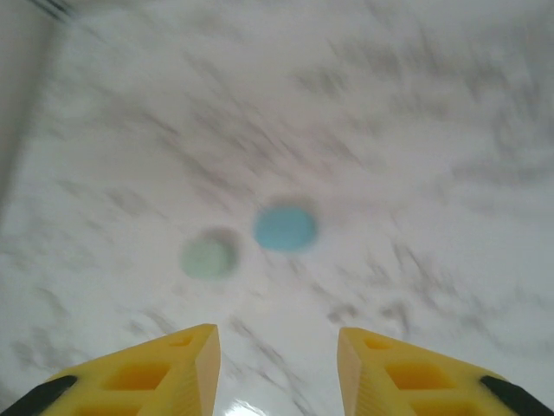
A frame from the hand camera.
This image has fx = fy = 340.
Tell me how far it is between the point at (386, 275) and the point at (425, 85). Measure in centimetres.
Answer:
17.7 centimetres
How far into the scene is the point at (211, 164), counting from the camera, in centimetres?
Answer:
41.2 centimetres
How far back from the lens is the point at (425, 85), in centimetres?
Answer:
31.2 centimetres
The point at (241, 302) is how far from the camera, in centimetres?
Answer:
35.4 centimetres
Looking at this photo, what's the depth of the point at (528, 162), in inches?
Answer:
10.3 inches
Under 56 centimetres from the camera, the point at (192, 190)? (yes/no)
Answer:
yes
